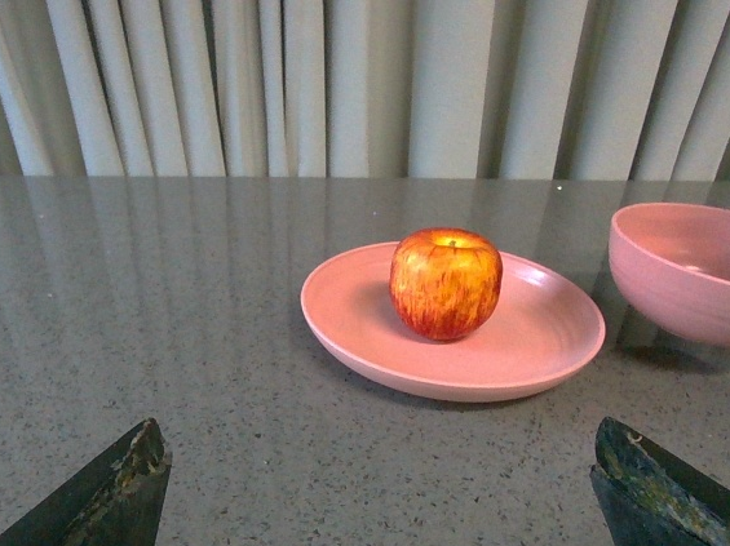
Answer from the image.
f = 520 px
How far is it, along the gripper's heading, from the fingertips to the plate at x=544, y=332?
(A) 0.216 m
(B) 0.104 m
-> A
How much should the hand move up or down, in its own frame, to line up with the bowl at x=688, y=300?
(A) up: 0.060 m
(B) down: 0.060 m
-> B
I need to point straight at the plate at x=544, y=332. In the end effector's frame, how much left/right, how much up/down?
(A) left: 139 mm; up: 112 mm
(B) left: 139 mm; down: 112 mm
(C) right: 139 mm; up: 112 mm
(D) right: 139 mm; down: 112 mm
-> D
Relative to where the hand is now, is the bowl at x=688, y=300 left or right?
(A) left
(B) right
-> B
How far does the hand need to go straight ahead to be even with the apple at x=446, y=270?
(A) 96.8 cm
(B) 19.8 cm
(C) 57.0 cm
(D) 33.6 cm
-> B
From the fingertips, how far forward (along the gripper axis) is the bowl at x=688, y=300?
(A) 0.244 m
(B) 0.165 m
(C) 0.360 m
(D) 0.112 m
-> B
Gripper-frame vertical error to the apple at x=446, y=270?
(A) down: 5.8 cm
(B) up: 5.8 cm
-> A
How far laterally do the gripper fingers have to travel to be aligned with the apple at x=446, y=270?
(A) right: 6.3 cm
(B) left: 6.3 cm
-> A
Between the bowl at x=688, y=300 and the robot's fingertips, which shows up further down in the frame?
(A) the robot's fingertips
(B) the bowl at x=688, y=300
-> A
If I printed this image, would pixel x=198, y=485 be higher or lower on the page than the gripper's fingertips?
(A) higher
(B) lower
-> B
